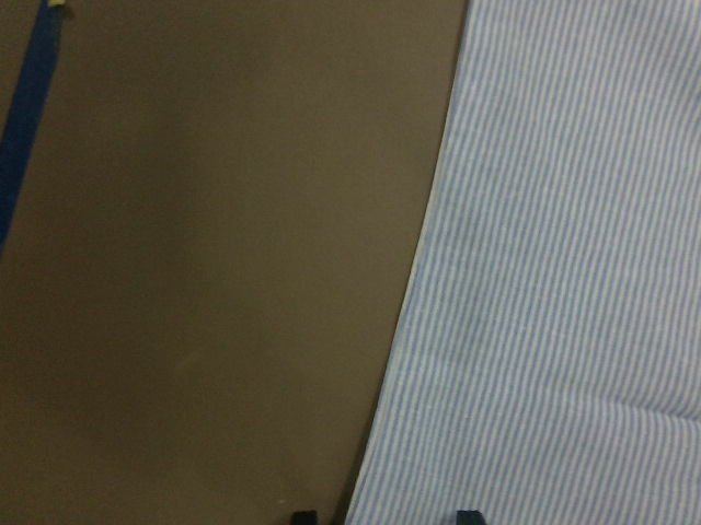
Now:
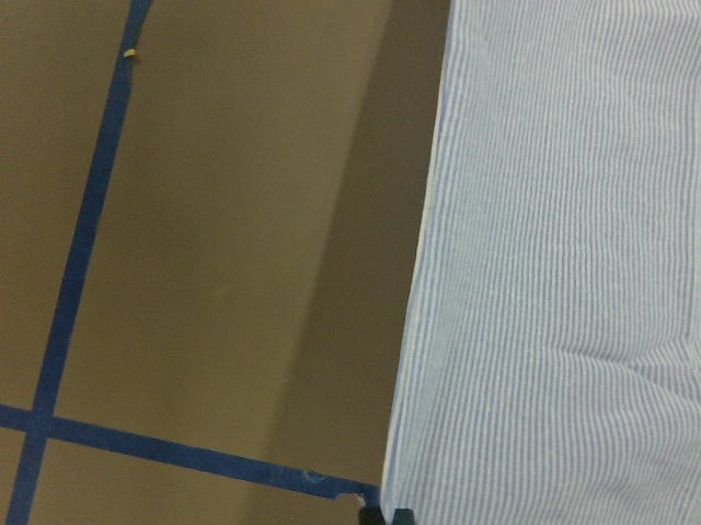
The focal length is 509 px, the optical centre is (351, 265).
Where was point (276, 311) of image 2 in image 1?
[266, 391]
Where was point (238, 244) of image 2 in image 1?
[210, 290]
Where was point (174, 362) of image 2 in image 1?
[110, 467]
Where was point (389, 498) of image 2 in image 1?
out of view
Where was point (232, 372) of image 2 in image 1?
[198, 483]
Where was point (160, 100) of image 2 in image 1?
[100, 74]
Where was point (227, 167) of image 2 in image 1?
[197, 176]
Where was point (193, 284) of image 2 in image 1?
[141, 350]
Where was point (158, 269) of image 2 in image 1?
[89, 326]
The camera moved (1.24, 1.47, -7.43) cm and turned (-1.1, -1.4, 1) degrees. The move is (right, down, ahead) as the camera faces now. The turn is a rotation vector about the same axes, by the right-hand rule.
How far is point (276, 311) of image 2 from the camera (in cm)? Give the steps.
In image 1: (266, 391)
Lens distortion: small
Without the rotation = (266, 391) rotated by (1.1, 1.4, -1) degrees = (281, 382)
Disparity in y = 382 − 311 = 71 px
Pixels from centre = 382 − 265 = 117 px
Depth = (focal length × move down − pixels from centre × move ahead) / disparity = (509 × 1.47 − 117 × (-7.43)) / 71 = (748.23 − (-869.31)) / 71 = 1617.54 / 71 = 22.8 cm
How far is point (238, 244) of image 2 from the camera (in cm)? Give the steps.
In image 1: (210, 290)
Lens distortion: small
Without the rotation = (210, 290) rotated by (1.1, 1.4, -1) degrees = (224, 282)
Disparity in y = 282 − 244 = 38 px
Pixels from centre = 282 − 265 = 17 px
Depth = (focal length × move down − pixels from centre × move ahead) / disparity = (509 × 1.47 − 17 × (-7.43)) / 38 = (748.23 − (-126.31)) / 38 = 874.54 / 38 = 23.0 cm
